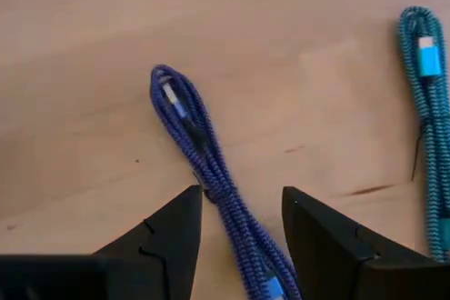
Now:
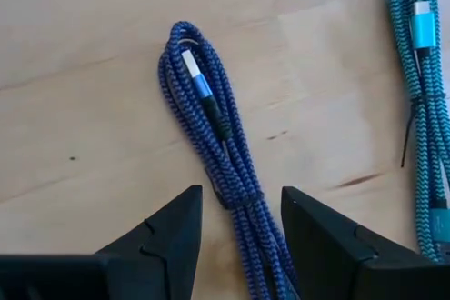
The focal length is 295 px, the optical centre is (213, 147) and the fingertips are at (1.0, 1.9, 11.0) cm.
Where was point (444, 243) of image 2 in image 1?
out of view
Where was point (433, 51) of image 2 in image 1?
[438, 78]
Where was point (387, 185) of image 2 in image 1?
[399, 196]
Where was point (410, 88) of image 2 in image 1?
[418, 111]
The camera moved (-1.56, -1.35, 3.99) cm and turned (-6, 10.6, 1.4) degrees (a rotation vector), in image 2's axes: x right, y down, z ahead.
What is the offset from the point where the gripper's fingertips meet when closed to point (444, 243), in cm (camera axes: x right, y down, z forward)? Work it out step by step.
Same point in image 1: out of view, so can't triangulate
Depth by eye ≈ 14.9 cm
Right of the camera = (x - centre x) · depth / focal length = (444 - 213) · 14.9 / 295 = 11.7 cm
Down from the camera = (y - centre y) · depth / focal length = (243 - 147) · 14.9 / 295 = 4.8 cm
Offset = (right, down, depth) - fingertips = (11.7, 4.8, 14.9) - (1.0, 1.9, 11.0) = (10.7, 2.9, 3.9) cm
Would closing now pinch that exact spot? no
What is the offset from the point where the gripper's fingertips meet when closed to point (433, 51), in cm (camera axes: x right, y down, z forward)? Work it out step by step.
Same point in image 1: (438, 78)
Lens distortion: small
Corrected for the turn = (438, 78) rotated by (6, -10.6, -1.4) degrees = (365, 50)
Disparity in x = 365 - 433 = -68 px
Pixels from centre = 365 - 213 = 152 px
Depth = (focal length · move right - pixels from centre · move ahead) / disparity = (295 · (-1.56) - 152 · 3.99) / (-68) = (-460.2 - 606.48) / (-68) = -1066.68 / (-68) = 15.7 cm
Right of the camera = (x - centre x) · depth / focal length = (433 - 213) · 15.7 / 295 = 11.7 cm
Down from the camera = (y - centre y) · depth / focal length = (51 - 147) · 15.7 / 295 = -5.1 cm
Offset = (right, down, depth) - fingertips = (11.7, -5.1, 15.7) - (1.0, 1.9, 11.0) = (10.7, -7.0, 4.7) cm
Would closing now pinch that exact spot? no
